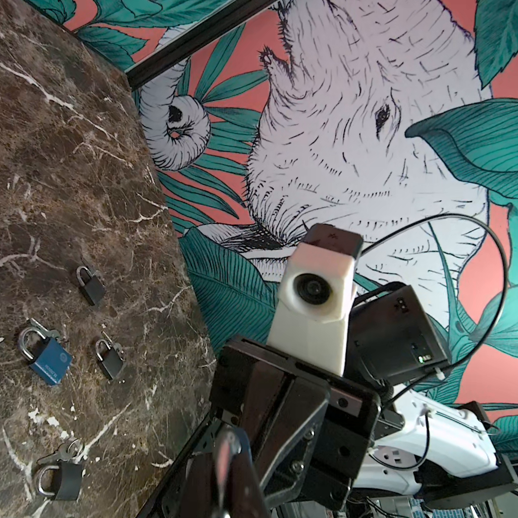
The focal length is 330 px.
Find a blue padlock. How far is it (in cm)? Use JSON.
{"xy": [51, 362], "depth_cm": 36.3}
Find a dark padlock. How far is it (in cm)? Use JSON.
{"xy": [91, 287], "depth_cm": 45.5}
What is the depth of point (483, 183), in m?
0.620
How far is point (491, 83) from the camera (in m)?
0.597
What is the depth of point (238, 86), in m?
0.752
